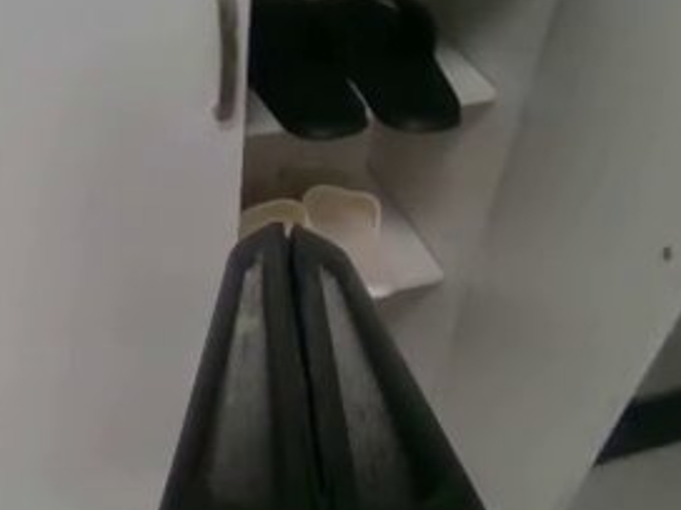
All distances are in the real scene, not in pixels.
Going straight from the point at (444, 311) to the point at (23, 98) covers 47.8 cm.
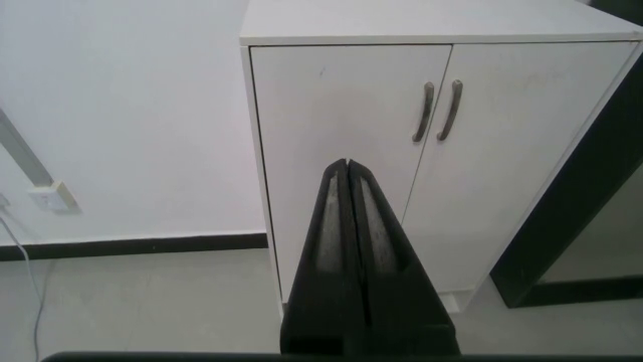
Going straight from the point at (497, 206) to the point at (587, 102) covers 20.1 cm.
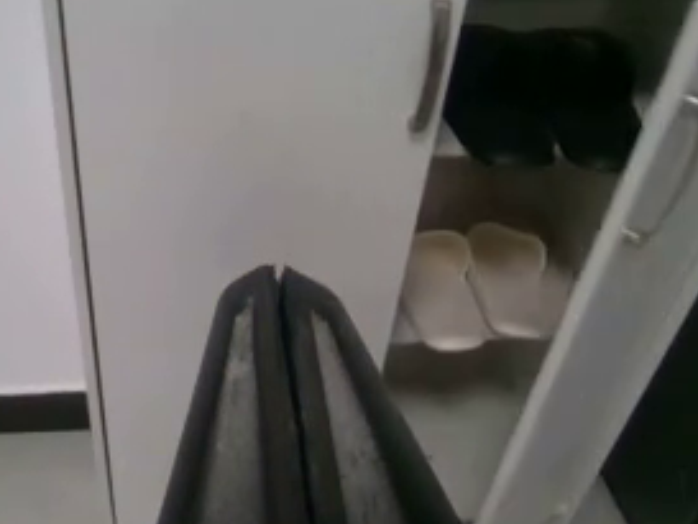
Going straight from the point at (34, 169) to the point at (121, 146) covers 32.3 cm.
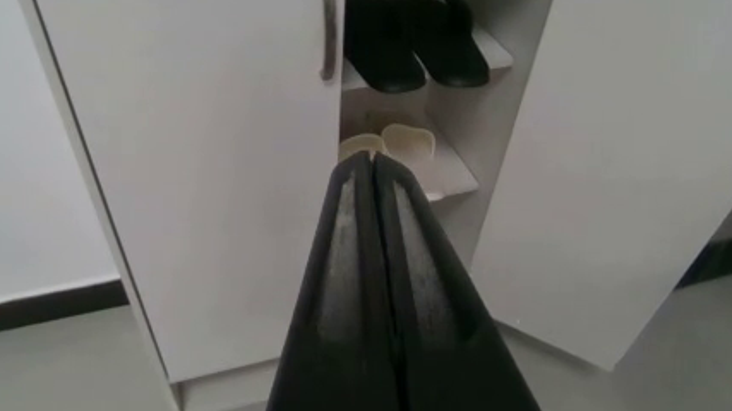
Going straight from the point at (23, 149) to the point at (374, 77) covers 47.5 cm.
